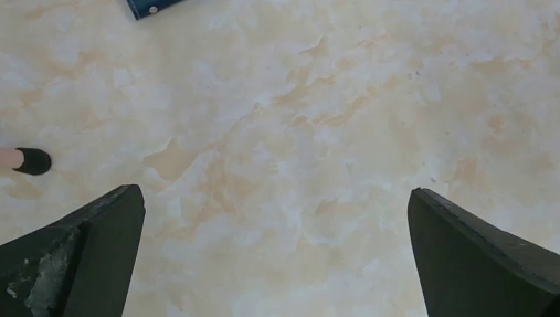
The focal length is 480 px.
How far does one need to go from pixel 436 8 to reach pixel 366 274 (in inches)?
9.06

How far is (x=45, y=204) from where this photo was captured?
0.355 metres

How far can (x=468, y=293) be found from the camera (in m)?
0.104

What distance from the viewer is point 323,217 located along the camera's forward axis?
14.37 inches

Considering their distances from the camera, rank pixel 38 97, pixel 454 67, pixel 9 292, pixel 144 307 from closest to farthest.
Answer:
1. pixel 9 292
2. pixel 144 307
3. pixel 38 97
4. pixel 454 67

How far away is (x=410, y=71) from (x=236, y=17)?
15.0cm

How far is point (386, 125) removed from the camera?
382 millimetres

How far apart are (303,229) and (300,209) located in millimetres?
15

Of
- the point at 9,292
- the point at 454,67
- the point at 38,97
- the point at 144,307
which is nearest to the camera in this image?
the point at 9,292

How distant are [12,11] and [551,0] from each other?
45.9cm

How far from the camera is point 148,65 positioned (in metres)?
0.380

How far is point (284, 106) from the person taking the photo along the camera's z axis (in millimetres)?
380

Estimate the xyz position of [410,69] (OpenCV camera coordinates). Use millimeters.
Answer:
(107, -74, 392)

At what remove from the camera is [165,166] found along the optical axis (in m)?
0.366

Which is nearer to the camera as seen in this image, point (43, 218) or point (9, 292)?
point (9, 292)

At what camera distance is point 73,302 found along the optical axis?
0.100 m

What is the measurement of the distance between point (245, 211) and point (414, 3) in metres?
0.226

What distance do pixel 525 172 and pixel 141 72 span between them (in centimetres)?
31.6

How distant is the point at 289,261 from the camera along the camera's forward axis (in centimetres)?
35.8

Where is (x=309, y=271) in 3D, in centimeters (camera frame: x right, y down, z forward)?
(2.2, 8.3, 35.7)

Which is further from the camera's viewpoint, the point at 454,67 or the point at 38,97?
the point at 454,67

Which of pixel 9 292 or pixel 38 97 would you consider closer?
pixel 9 292

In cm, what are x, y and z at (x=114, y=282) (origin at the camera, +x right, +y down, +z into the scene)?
(-4.4, 3.2, 12.6)
